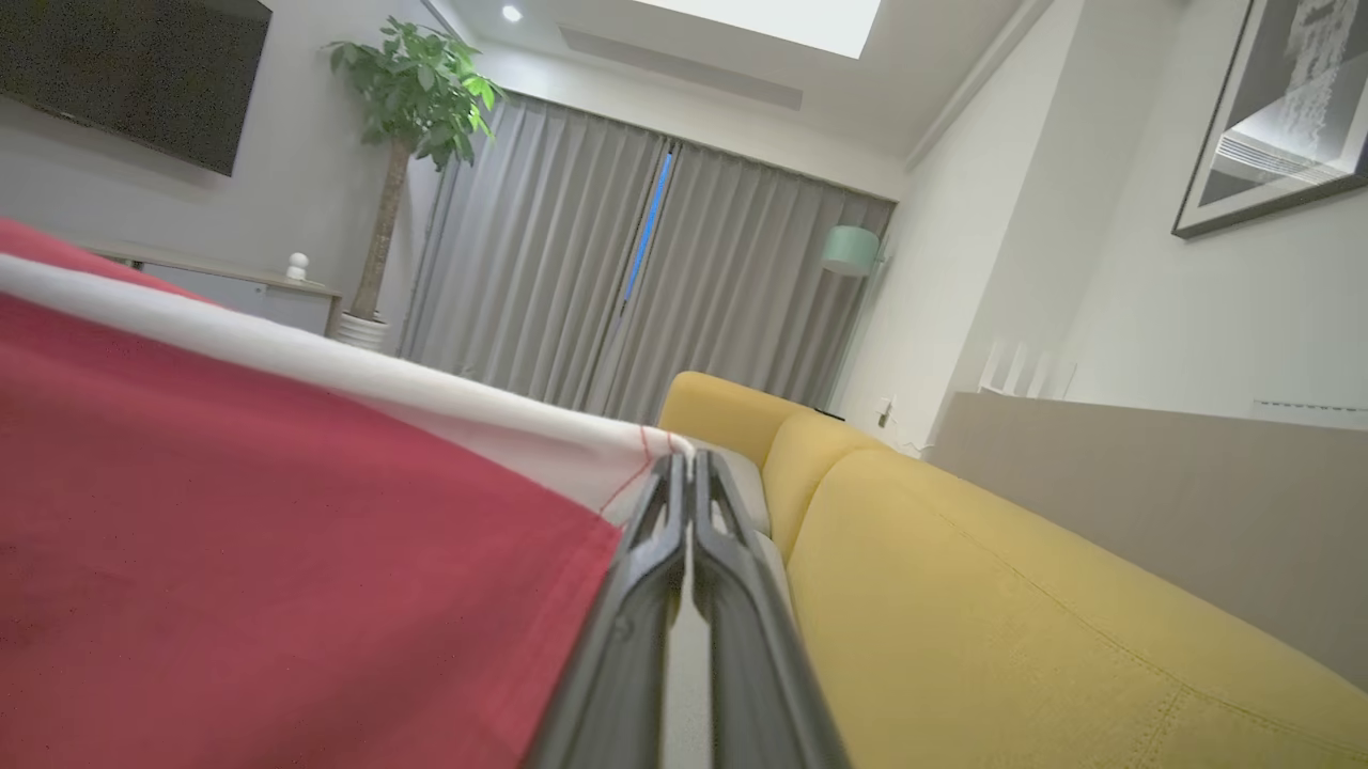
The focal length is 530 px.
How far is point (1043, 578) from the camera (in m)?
0.491
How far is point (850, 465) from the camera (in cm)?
125.7
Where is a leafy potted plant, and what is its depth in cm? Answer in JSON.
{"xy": [412, 84], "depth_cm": 257.3}
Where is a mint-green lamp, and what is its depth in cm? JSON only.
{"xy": [852, 249], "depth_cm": 278.1}
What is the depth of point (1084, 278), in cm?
147.6
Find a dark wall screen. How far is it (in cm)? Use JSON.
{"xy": [127, 74], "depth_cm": 165.4}
